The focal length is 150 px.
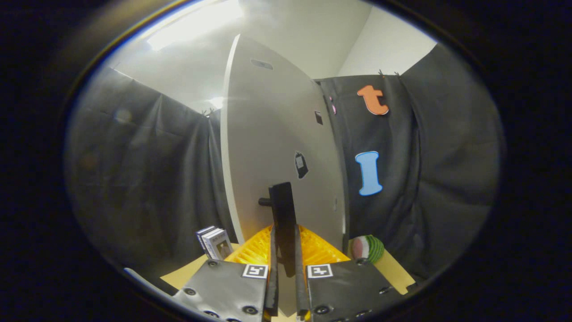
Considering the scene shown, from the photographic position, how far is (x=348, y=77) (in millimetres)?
686

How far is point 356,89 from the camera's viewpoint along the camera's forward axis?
0.679m

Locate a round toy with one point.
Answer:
(368, 248)

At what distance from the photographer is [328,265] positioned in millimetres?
63

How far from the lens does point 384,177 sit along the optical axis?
0.674 metres

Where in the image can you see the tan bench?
(178, 274)

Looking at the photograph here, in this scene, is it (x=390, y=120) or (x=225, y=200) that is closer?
(x=390, y=120)

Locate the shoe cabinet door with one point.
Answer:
[272, 148]

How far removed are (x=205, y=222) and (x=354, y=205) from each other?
0.985 m

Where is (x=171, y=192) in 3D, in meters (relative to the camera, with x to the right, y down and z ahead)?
(-0.715, 0.178, 0.660)

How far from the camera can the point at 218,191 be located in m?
0.884

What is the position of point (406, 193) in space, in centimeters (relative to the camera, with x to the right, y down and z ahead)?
(65.0, 16.9, 60.9)

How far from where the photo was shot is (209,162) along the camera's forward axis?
3.040 ft

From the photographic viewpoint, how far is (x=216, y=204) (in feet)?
2.944

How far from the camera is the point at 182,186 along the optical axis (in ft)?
2.500

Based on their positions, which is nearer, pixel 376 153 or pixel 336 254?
pixel 336 254

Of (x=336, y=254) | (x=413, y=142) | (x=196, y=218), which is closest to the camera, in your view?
(x=336, y=254)

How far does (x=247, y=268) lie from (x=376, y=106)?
2.924ft

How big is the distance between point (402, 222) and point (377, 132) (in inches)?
24.35

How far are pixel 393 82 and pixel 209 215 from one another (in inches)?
61.27
